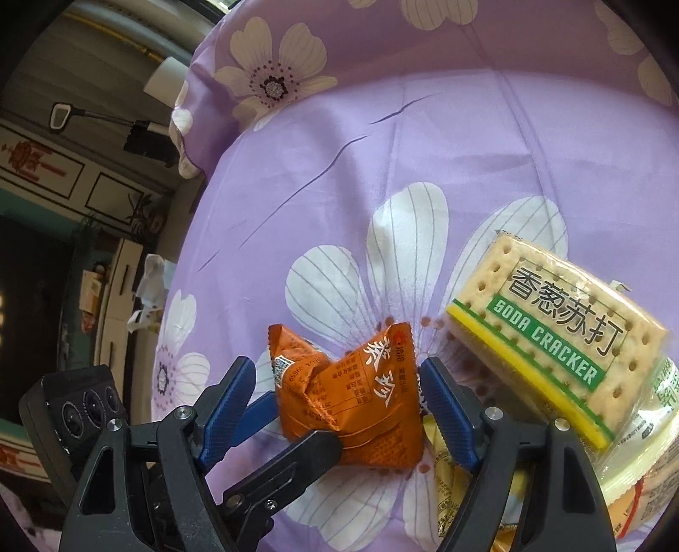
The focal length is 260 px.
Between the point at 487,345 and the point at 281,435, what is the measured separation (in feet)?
0.507

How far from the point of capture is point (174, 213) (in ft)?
5.439

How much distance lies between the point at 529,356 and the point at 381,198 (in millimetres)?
133

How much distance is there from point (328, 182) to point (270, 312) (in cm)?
11.6

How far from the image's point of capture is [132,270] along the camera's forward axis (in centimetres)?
148.2

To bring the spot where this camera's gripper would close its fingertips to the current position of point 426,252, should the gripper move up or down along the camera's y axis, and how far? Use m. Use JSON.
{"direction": "up", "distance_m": 0.059}

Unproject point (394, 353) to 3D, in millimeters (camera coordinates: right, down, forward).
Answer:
(24, 27, 109)

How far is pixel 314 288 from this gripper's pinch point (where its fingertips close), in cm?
7.1

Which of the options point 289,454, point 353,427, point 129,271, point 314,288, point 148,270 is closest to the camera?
point 289,454

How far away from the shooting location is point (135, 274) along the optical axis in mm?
1503

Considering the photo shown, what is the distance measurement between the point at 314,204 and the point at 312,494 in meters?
0.226

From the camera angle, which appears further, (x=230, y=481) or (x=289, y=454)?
(x=230, y=481)

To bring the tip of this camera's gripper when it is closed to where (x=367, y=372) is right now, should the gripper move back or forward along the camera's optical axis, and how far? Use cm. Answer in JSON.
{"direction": "back", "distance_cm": 2.1}

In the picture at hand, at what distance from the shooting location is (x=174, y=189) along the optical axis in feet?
5.818

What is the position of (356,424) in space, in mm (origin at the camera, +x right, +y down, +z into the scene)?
(8, 58, 103)

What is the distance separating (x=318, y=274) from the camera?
18.8 centimetres

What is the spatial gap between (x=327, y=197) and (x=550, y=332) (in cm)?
17.9

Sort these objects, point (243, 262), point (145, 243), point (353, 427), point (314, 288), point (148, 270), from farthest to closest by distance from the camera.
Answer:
point (145, 243) → point (148, 270) → point (243, 262) → point (314, 288) → point (353, 427)

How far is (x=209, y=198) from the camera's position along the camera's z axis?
332 mm

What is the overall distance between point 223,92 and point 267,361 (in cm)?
45.9

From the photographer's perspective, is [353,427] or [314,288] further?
[314,288]

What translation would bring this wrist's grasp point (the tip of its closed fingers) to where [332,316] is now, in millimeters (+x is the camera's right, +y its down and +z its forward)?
(-5, -19, 44)

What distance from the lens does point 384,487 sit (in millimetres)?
123

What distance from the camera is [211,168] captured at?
401mm

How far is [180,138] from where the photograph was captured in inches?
14.06

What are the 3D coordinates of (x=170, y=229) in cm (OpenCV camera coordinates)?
(-122.2, -44.0, 159.8)

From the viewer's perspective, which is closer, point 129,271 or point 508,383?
point 508,383
